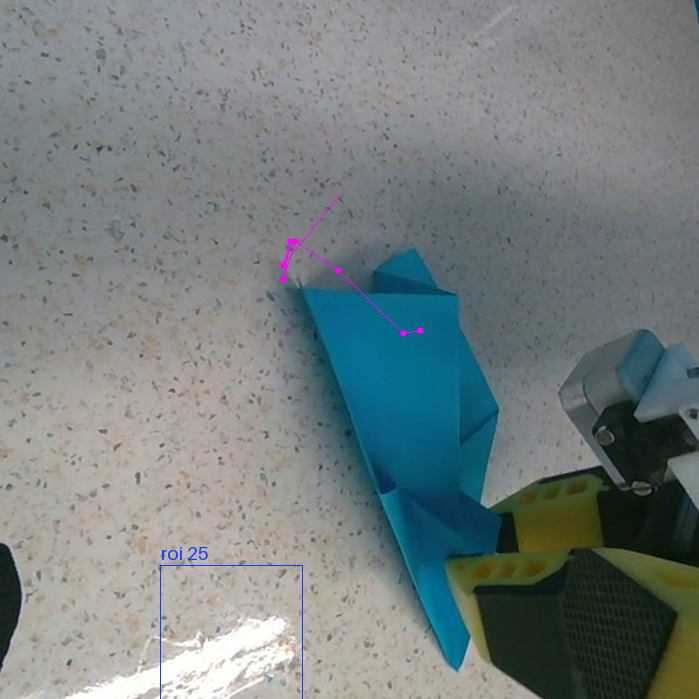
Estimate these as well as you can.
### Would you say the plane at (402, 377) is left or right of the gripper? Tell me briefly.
My answer: right.

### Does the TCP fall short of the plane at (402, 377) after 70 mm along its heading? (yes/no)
Yes.

